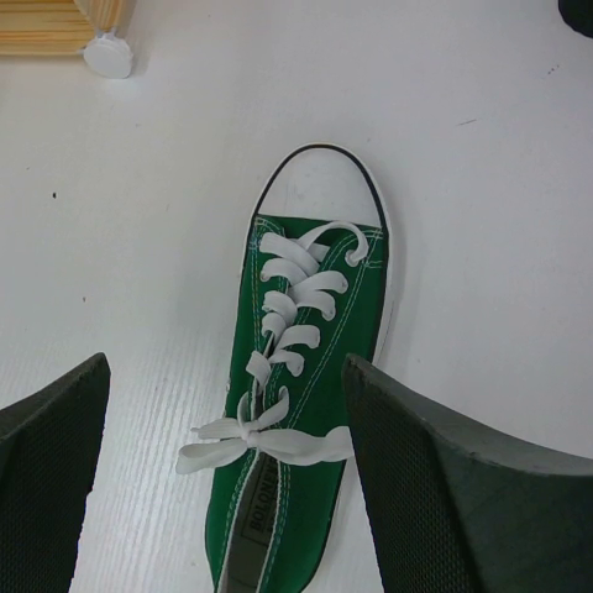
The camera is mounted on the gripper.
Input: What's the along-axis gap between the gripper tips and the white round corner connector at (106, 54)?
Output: 29.2 centimeters
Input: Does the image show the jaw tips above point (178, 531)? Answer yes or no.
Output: Yes
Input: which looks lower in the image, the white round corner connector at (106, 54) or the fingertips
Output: The fingertips
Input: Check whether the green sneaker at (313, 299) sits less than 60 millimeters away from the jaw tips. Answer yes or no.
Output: No
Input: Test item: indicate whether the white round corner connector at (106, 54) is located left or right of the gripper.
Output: Left
